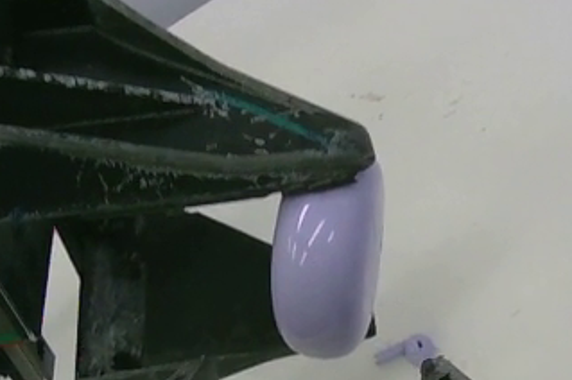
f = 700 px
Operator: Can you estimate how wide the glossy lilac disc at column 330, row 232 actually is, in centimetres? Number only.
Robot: 2.3
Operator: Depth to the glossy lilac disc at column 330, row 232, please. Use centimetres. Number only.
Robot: 13.7
